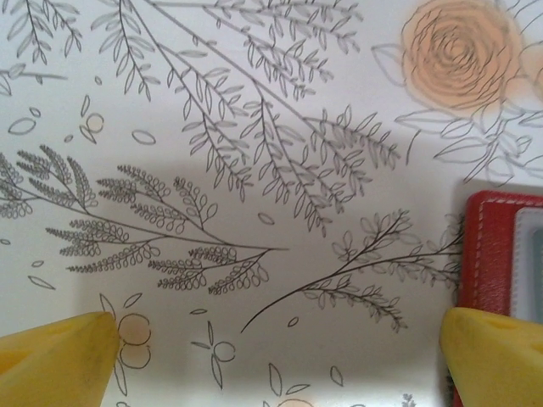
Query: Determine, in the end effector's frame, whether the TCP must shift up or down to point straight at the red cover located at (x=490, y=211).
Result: Up.
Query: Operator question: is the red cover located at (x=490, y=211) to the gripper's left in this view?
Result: No.
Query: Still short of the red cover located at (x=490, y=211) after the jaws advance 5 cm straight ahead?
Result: No.
